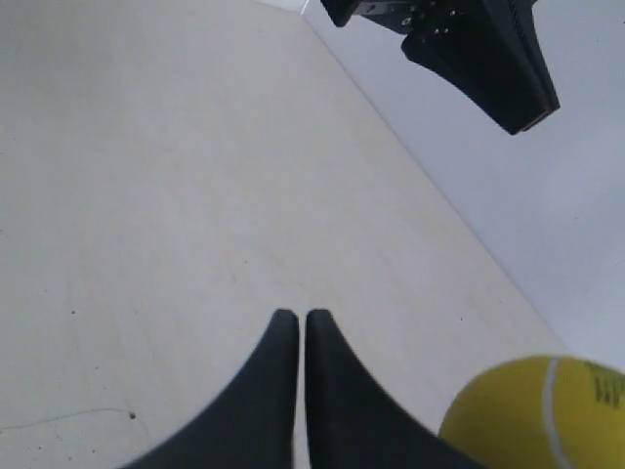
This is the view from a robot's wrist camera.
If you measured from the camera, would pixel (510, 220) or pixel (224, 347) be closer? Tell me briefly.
Pixel (224, 347) is nearer the lens.
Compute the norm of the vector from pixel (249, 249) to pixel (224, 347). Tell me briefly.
I'd say 112 millimetres.
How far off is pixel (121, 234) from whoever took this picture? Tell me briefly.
Its depth is about 404 millimetres.
